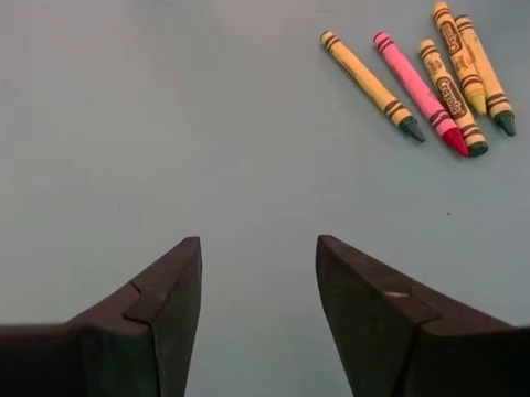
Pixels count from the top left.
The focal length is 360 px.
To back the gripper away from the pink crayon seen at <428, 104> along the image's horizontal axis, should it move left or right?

Left

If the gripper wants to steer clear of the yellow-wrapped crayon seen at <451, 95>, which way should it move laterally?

Left

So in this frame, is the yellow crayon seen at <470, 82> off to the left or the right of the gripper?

Right

